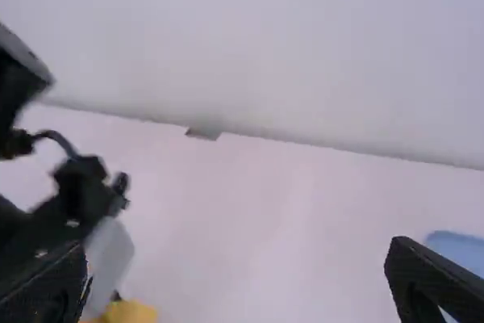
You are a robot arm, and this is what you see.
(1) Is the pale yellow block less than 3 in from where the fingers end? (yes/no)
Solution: no
